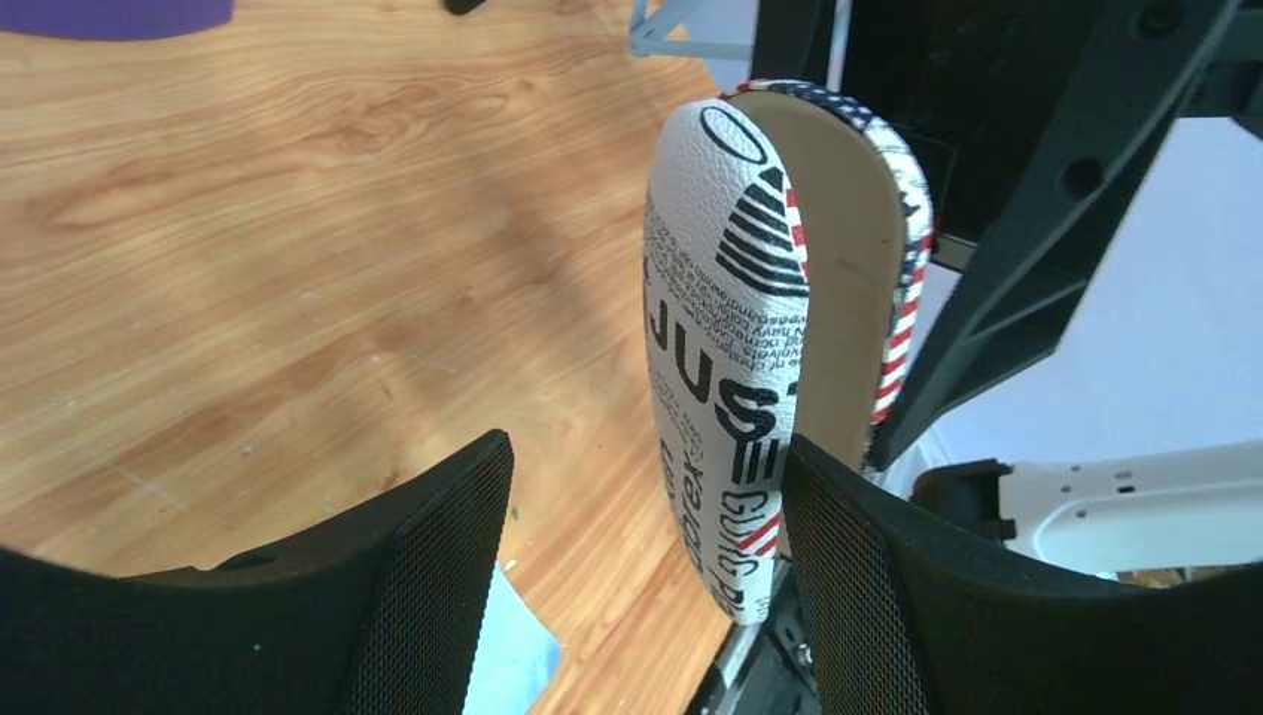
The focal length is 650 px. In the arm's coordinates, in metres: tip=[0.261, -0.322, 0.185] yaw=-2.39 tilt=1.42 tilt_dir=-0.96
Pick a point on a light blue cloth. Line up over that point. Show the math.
Light blue cloth: at (519, 648)
Spot straight below the gripper: (639, 444)
Offset right in the image ~ 0.087 m (as if seen from straight overhead; perspective puts the point's pixel left of the landing spot)
Offset up in the image ~ -0.030 m
Image right, in the arm's axes = (cos(yaw), sin(yaw)) = (cos(-2.39), sin(-2.39)) = (-0.731, -0.683)
Image up, in the arm's axes = (-sin(yaw), cos(yaw)) = (0.683, -0.731)
Move = offset right * image right + offset up * image up = 0.087 * (-0.731, -0.683) + (-0.030) * (0.683, -0.731) = (-0.084, -0.037) m
New position = tip + move = (0.261, -0.322) + (-0.084, -0.037) = (0.177, -0.359) m
Distance to move = sqrt((-0.084)**2 + (-0.037)**2) = 0.092 m
Already lined up (within 0.02 m)? 0.092 >= 0.02, so no
